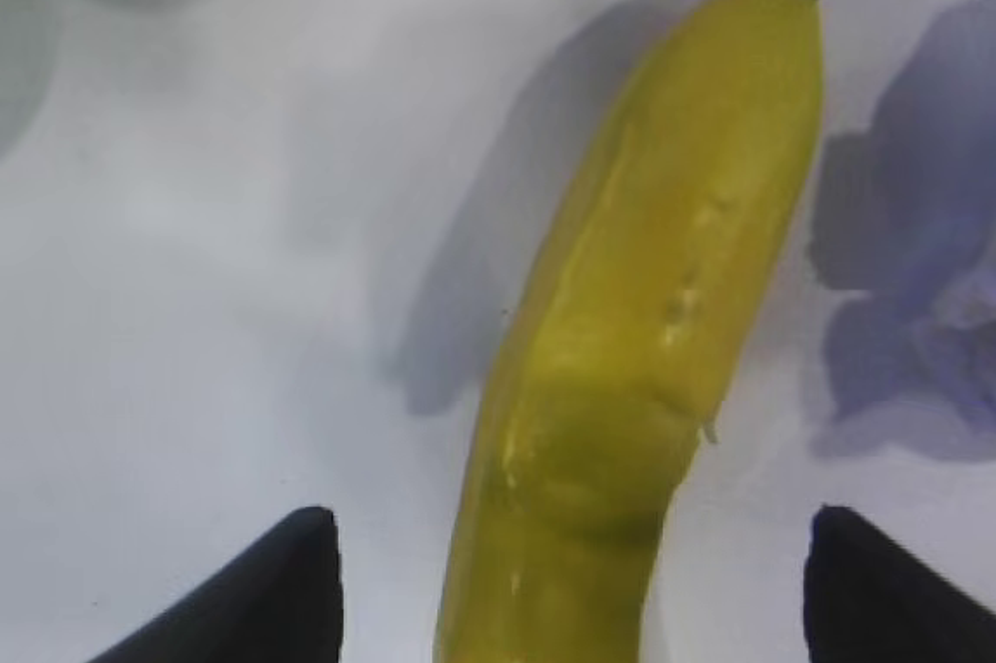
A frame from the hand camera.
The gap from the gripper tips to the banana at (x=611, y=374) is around 2.8 cm.
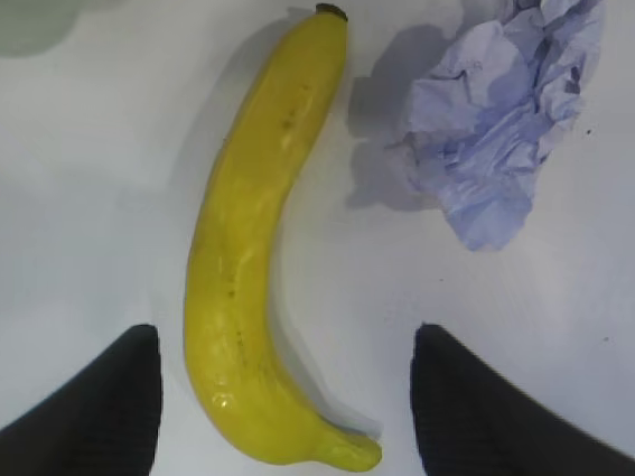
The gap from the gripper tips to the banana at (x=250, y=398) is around 10.2 cm.
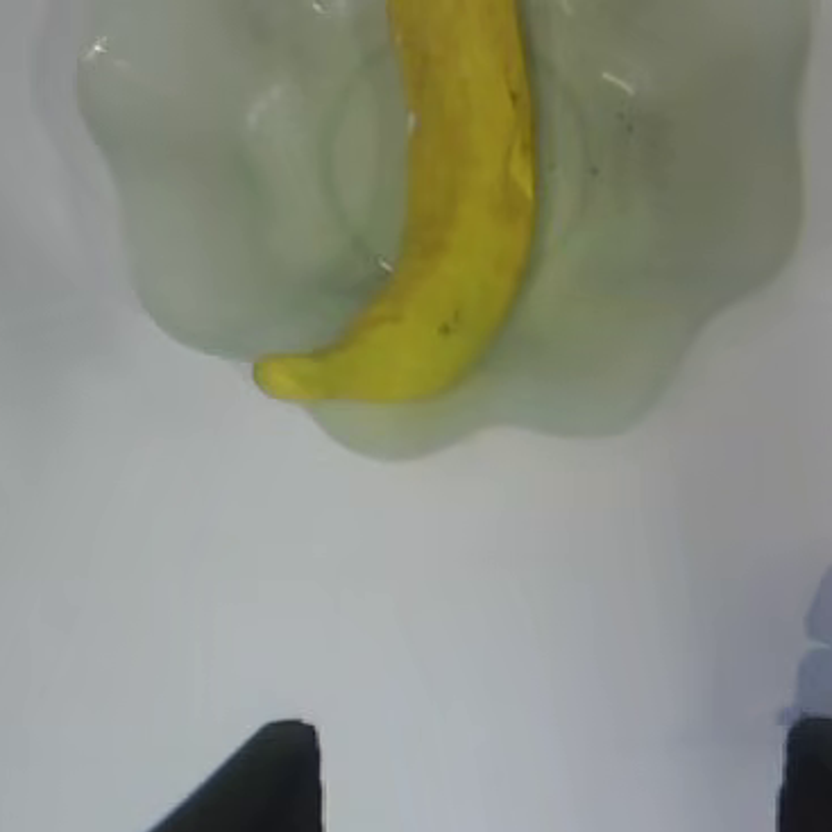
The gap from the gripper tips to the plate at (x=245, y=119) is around 31.5 cm.
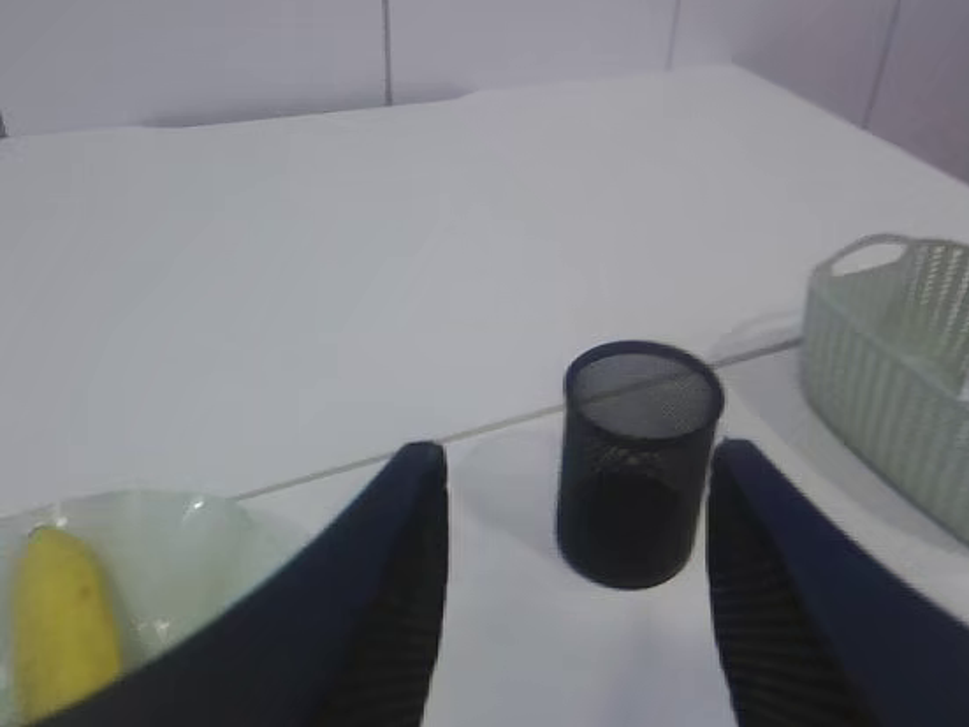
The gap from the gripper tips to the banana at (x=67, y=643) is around 33.8 cm.
